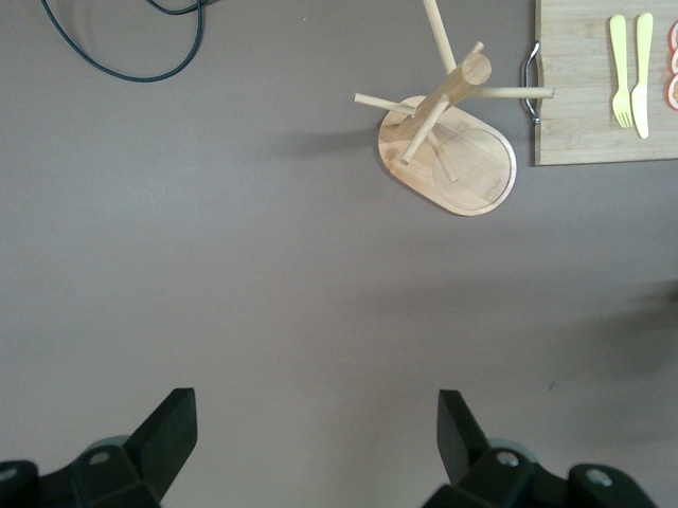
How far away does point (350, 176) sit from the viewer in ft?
2.018

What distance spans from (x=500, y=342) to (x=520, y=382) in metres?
0.079

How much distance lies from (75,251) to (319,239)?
36.4cm

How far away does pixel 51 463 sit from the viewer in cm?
64.7

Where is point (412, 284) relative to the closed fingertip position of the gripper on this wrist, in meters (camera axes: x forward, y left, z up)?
(0.477, -0.120, 0.022)

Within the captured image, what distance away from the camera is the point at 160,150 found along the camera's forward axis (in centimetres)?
59.6

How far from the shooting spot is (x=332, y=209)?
620mm

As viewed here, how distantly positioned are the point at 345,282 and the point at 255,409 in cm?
25.1

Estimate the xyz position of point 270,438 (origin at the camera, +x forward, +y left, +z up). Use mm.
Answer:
(662, 116, -292)

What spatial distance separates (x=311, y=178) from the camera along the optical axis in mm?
612

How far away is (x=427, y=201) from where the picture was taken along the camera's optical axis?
626mm

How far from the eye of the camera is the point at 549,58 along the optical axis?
0.591m

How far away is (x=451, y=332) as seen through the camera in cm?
65.5

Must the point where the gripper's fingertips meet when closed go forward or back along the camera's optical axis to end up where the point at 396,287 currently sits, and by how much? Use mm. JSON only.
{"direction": "forward", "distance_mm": 476}

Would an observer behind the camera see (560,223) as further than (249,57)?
Yes

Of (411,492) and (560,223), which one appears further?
(411,492)

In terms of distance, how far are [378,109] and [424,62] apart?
0.095 m

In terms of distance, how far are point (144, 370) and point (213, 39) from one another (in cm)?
50.6

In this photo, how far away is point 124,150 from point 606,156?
0.716 meters

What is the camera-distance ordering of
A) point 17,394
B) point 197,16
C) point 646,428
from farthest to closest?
point 646,428, point 17,394, point 197,16

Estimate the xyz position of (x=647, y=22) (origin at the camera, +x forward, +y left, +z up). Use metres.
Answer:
(0.585, -0.437, 0.338)

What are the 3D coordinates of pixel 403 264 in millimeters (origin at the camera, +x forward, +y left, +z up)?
(636, -94, -8)

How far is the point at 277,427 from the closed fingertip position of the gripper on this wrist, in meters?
0.546

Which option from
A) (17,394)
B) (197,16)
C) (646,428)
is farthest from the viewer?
(646,428)

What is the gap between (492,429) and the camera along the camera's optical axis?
680mm

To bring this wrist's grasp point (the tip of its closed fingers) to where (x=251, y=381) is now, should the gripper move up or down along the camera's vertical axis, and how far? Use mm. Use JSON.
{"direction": "down", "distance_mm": 132}
